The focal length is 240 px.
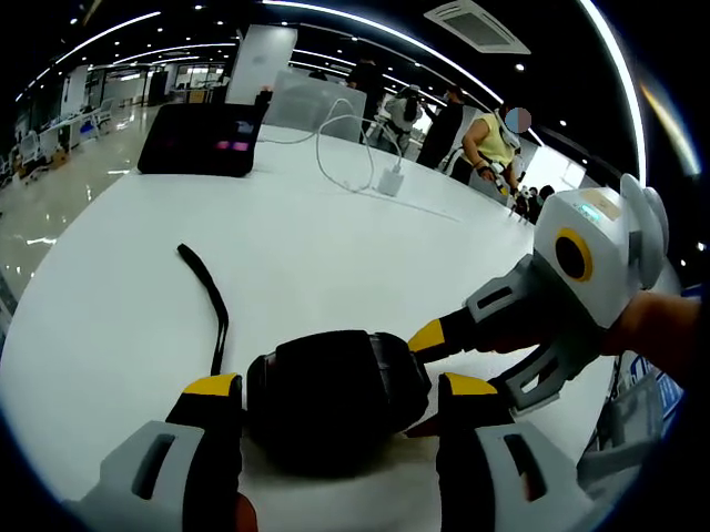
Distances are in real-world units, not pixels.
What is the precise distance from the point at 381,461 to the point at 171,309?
19.6 cm

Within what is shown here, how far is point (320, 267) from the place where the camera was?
24.8 cm

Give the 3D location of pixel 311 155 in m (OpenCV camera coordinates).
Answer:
(-0.098, -0.303, 0.573)

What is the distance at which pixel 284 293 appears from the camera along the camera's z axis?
207 millimetres

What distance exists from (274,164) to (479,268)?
46.1 centimetres

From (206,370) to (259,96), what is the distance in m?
4.692

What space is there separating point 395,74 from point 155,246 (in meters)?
5.738

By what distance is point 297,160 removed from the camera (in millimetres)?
510

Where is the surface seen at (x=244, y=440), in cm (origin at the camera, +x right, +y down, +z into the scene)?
(-6.3, 10.5, 10.3)

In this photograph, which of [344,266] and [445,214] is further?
[445,214]

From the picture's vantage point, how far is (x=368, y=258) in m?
0.288

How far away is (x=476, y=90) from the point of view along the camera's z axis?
3480 mm

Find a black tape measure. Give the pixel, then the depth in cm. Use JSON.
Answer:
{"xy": [333, 390], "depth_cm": 7.2}

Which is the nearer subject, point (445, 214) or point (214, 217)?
point (214, 217)

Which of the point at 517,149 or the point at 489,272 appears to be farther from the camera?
the point at 517,149

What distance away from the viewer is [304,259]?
249 millimetres

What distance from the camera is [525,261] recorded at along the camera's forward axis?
132mm

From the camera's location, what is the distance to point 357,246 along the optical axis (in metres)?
0.301
